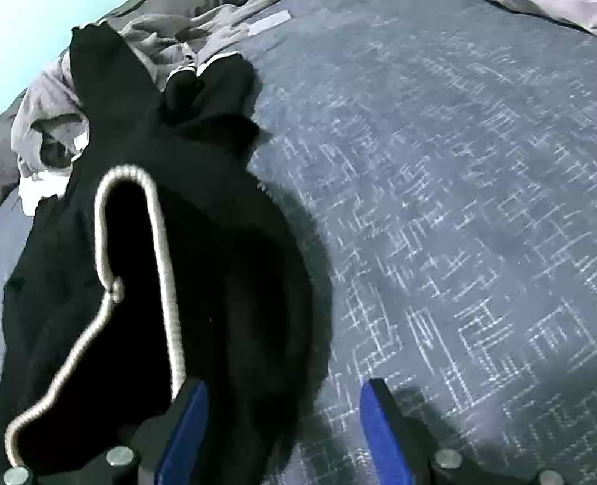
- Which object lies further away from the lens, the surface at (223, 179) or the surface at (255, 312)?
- The surface at (223, 179), it's more distant.
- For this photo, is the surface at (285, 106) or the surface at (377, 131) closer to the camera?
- the surface at (377, 131)
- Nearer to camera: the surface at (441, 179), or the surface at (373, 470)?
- The surface at (373, 470) is closest.
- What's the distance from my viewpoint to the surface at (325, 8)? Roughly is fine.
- Looks like 0.48 m.
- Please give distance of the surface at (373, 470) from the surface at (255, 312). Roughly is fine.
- Estimated: 0.08 m.
